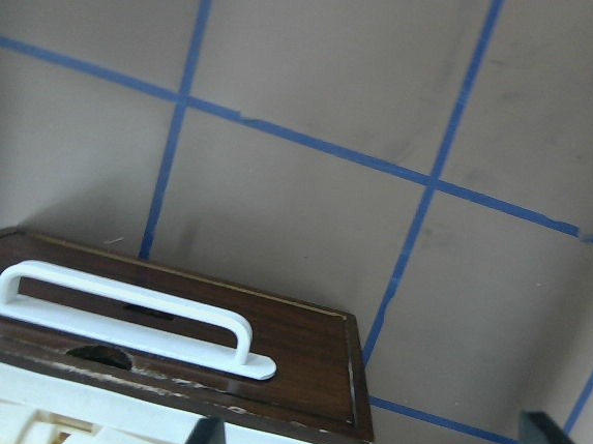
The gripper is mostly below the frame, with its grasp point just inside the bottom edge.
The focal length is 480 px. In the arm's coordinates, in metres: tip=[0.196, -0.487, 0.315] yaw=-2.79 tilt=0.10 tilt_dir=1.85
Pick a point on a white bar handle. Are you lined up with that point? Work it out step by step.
White bar handle: pixel (17, 305)
Where the gripper would land: (348, 244)
Offset right in the picture ≈ -0.224 m
Offset up in the picture ≈ -0.007 m
Picture right, in the arm's axes = (cos(yaw), sin(yaw)) = (cos(-2.79), sin(-2.79)) = (-0.939, -0.344)
Picture up, in the arm's axes = (-sin(yaw), cos(yaw)) = (0.344, -0.939)
Move = offset right × picture right + offset up × picture up = -0.224 × (-0.939, -0.344) + (-0.007) × (0.344, -0.939) = (0.208, 0.084) m
New position = tip + move = (0.196, -0.487) + (0.208, 0.084) = (0.404, -0.403) m
Length of the move = √(0.208² + 0.084²) = 0.224 m
Lined up (within 0.02 m)? 0.224 ≥ 0.02, so no
